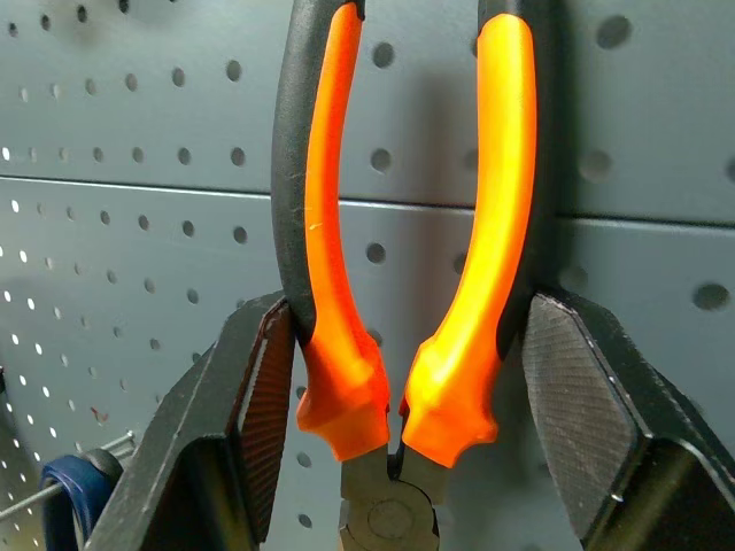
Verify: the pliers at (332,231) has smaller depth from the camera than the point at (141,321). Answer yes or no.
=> Yes.
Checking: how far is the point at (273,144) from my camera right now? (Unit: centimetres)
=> 8.1 cm.
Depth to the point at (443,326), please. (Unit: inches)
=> 3.4 in.
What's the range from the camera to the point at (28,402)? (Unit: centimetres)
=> 24.8 cm.
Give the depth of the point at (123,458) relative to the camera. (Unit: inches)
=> 7.7 in.
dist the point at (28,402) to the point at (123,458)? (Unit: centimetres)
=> 9.7 cm.
